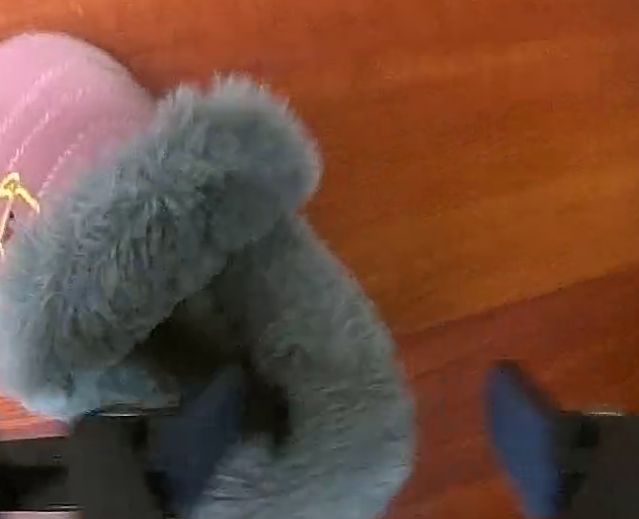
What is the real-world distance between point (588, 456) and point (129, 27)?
0.267m

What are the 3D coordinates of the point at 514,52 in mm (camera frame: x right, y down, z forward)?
(91, -97, 327)

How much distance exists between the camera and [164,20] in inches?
11.81

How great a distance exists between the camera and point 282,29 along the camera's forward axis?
30.9 centimetres

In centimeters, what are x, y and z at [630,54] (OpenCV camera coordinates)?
(15.8, -10.3, 34.0)

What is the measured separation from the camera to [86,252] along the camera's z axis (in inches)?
5.20

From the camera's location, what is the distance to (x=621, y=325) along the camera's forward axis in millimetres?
305

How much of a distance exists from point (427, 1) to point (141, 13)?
131 mm

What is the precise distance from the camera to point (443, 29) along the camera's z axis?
1.060ft

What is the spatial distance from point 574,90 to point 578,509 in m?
0.290

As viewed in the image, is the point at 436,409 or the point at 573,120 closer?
the point at 436,409

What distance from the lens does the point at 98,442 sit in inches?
3.68

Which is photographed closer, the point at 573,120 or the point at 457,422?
the point at 457,422

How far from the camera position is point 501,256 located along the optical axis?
0.302 m

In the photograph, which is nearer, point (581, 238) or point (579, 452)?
point (579, 452)

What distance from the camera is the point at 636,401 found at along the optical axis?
29.8cm

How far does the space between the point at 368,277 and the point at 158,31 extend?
0.448ft

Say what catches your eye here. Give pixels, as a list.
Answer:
- pink boot (117, 230)
